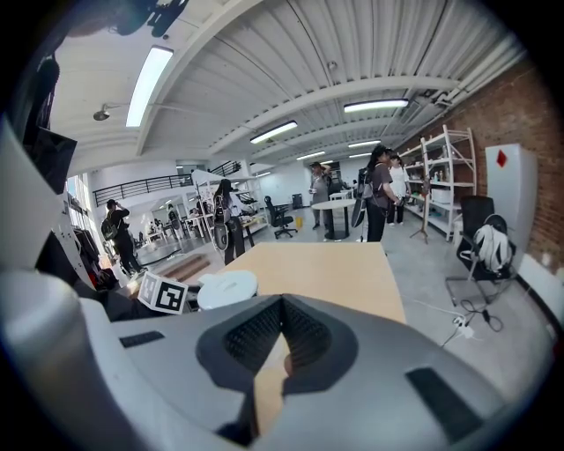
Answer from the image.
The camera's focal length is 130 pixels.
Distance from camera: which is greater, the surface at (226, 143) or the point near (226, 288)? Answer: surface at (226, 143)
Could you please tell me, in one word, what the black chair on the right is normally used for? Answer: Sitting
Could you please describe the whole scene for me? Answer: This is a wide, fisheye view of a bright indoor workspace with a white ribbed ceiling, strip lights and a brick wall on the right. Several people are standing around the room among tables, chairs and shelves. In the foreground, a gripper points towards a light wooden tabletop, with a round white object and a cube bearing a black-and-white marker nearby.
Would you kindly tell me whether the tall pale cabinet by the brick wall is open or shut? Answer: The tall pale cabinet appears to be shut.
